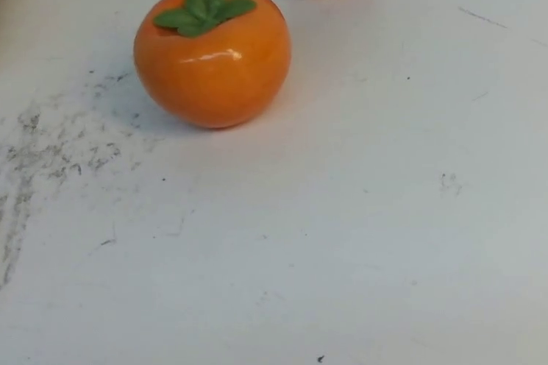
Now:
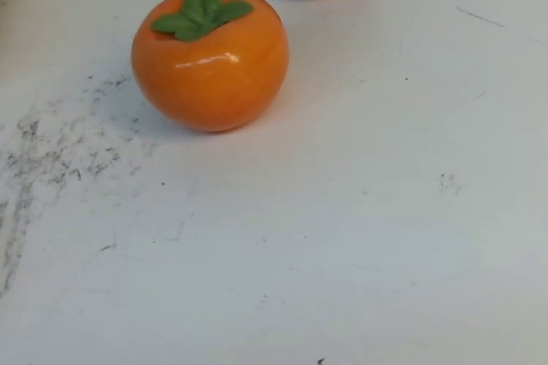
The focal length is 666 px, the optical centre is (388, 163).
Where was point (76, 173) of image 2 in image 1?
[77, 167]
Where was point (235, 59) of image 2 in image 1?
[238, 56]
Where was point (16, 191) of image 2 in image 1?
[16, 185]
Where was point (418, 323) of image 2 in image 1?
[418, 322]
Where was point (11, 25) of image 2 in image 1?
[12, 18]
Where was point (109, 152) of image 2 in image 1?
[110, 147]
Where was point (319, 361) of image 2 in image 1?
[318, 359]
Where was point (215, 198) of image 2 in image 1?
[215, 194]
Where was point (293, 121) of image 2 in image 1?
[295, 118]
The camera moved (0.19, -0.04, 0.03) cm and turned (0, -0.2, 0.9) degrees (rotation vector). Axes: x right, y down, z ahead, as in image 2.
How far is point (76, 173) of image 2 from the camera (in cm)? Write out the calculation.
In image 1: (77, 167)
Lens distortion: small
Without the rotation = (77, 167) rotated by (0, 0.2, -0.9) degrees = (80, 172)
Disparity in x = 80 − 76 = 4 px, too small to triangulate
Depth by eye ≈ 36.4 cm
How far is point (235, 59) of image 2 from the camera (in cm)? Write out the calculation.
In image 1: (238, 56)
Lens distortion: small
Without the rotation = (238, 56) rotated by (0, 0.2, -0.9) degrees = (239, 58)
Disparity in x = 239 − 235 = 4 px, too small to triangulate
Depth by eye ≈ 33.9 cm
